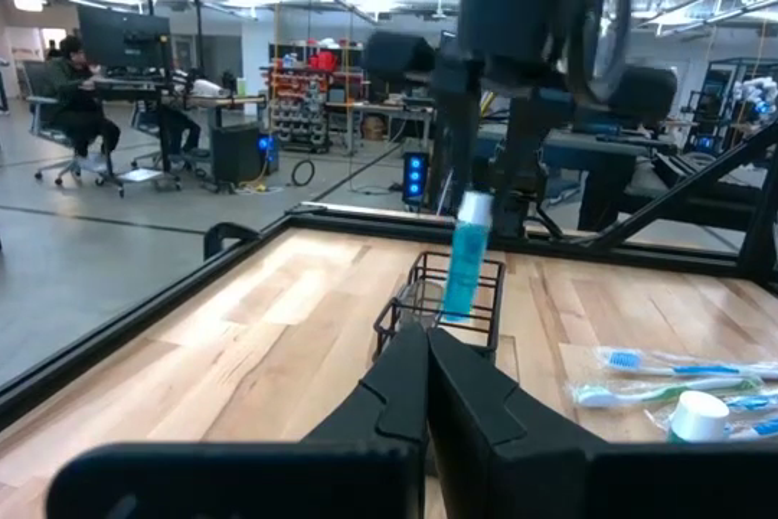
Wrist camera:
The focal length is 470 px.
Is the translucent blue bottle at (x=474, y=218) to the left of the fingers? Yes or no?
no
Looking at the plastic-wrapped toothbrush at (x=631, y=361), would the white cap at (x=702, y=411) have to come closer to the camera or go farther from it to end up there?
farther
Judging by depth from the camera, is the plastic-wrapped toothbrush at (x=631, y=361) closer or farther than the translucent blue bottle at (x=474, y=218)?
farther
in this photo, which way does the white cap at (x=702, y=411) have to slide to end up at the translucent blue bottle at (x=474, y=218): right or left?
left
Using the plastic-wrapped toothbrush at (x=631, y=361) as the anchor, which vertical direction in the image is the translucent blue bottle at (x=474, y=218)? Answer up or down.
up
Which way must the plastic-wrapped toothbrush at (x=631, y=361) move to reach the translucent blue bottle at (x=474, y=218), left or right?
left
The translucent blue bottle at (x=474, y=218) is the goal: which vertical direction on screen gets the white cap at (x=702, y=411) there?
up
